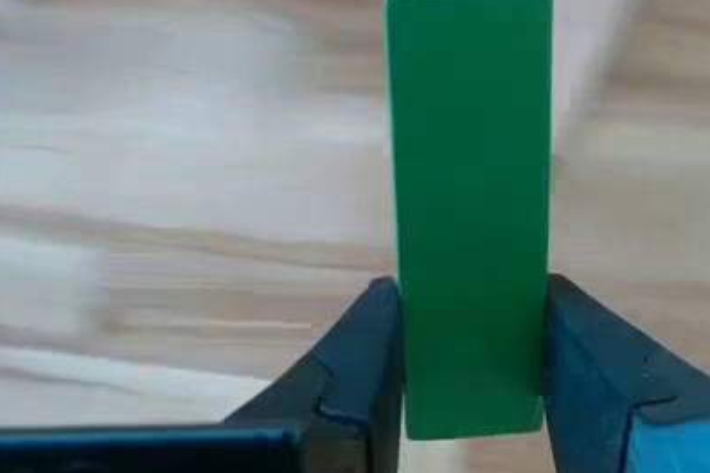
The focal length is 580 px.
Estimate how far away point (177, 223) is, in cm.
21.2
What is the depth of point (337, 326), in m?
0.08
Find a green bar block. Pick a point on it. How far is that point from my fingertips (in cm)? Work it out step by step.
Where the fingertips would meet: pixel (463, 302), depth ≈ 10.9 cm
Green bar block: pixel (466, 38), depth ≈ 8.5 cm
Forward = object depth - fingertip depth = 8.5 - 10.9 = -2.4 cm
Right of the fingertips ≈ -0.2 cm
Down from the fingertips ≈ -4.3 cm
Straight-line distance = √(forward² + right² + down²) = √((-2.4)² + (-0.2)² + (-4.3)²) = 4.9 cm
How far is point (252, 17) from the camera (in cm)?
19.8
